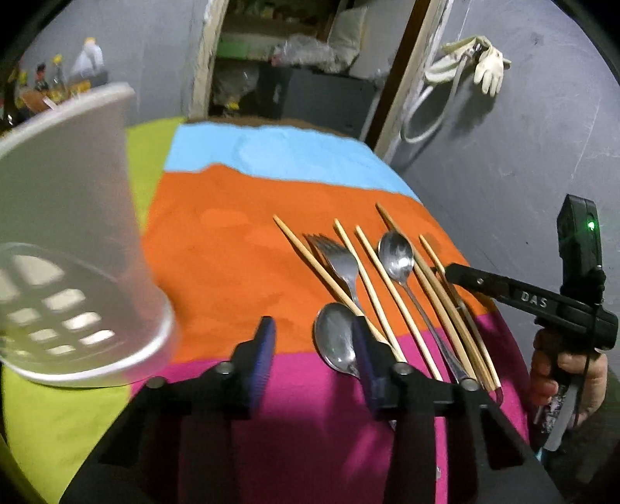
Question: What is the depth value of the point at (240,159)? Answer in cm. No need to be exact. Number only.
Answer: 25

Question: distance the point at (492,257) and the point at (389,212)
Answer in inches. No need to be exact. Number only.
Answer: 24

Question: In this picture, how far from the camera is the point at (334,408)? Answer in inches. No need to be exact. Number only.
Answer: 5

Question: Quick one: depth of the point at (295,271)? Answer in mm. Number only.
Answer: 175

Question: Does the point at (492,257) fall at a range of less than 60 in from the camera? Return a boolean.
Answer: true

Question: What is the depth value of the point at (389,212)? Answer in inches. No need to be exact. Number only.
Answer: 11

